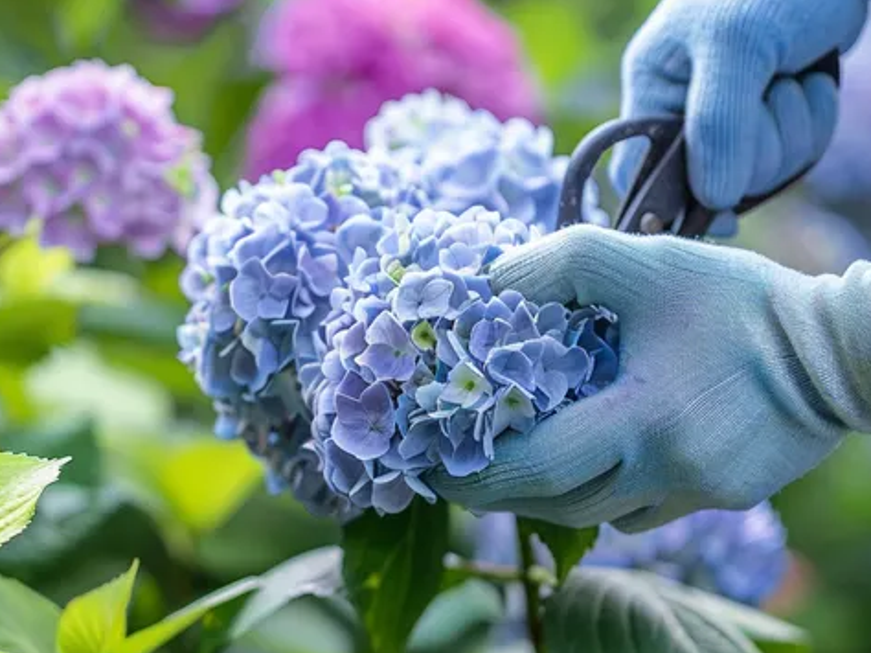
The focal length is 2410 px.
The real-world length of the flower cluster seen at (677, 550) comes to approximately 0.151 m.
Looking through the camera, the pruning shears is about 1.068 m away.
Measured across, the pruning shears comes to 0.051 m.
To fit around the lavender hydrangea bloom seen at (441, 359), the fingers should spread 0.117 m.
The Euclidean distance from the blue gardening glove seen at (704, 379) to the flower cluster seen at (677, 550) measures 0.219 m.
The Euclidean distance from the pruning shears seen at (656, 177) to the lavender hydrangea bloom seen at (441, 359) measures 0.202 m.
